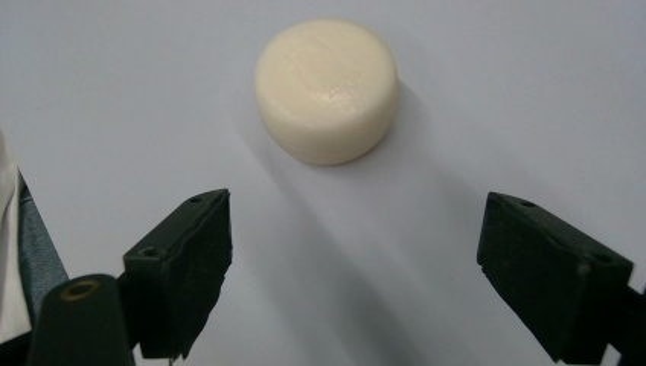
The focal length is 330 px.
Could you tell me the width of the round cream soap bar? 62 mm
